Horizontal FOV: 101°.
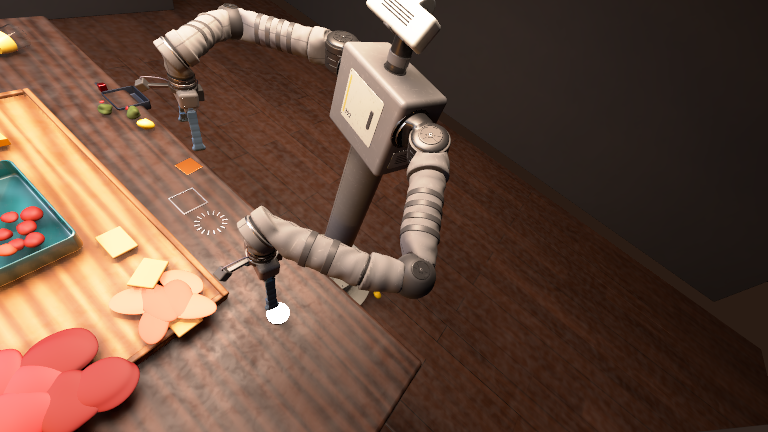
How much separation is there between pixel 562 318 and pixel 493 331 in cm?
61.5

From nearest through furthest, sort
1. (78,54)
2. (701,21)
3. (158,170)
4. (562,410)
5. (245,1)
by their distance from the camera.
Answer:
(158,170)
(78,54)
(562,410)
(701,21)
(245,1)

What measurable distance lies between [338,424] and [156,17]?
3789 millimetres

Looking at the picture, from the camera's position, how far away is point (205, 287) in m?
0.910

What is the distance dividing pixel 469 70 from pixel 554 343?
2519mm

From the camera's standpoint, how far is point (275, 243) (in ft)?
2.050

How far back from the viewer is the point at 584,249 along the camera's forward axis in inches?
110.49

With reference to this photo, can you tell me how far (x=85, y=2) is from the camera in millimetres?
2609

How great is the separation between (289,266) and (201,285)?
26.0 cm

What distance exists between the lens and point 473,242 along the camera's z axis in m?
2.440

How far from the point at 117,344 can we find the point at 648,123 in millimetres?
3437

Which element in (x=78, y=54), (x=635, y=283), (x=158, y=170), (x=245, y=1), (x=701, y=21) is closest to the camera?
(x=158, y=170)

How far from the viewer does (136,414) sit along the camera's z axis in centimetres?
72.4

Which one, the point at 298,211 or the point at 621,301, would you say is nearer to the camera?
the point at 298,211

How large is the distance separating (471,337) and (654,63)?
2402 millimetres

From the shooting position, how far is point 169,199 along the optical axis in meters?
1.071

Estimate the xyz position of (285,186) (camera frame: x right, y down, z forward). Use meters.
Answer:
(-0.684, -0.205, 2.215)

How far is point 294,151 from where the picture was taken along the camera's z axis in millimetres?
2452

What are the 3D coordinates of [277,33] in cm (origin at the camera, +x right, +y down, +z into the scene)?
(-33.8, -58.0, 101.4)

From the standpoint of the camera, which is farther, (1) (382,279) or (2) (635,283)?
(2) (635,283)

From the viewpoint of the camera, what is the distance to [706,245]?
8.939 feet

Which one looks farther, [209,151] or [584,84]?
[584,84]

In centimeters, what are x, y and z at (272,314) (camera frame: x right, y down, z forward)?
(-32.9, 29.0, 94.0)
